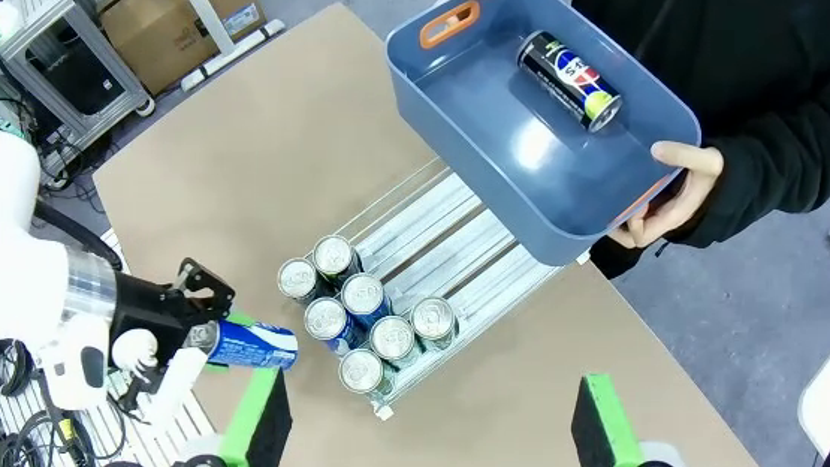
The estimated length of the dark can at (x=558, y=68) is 12.3 cm.
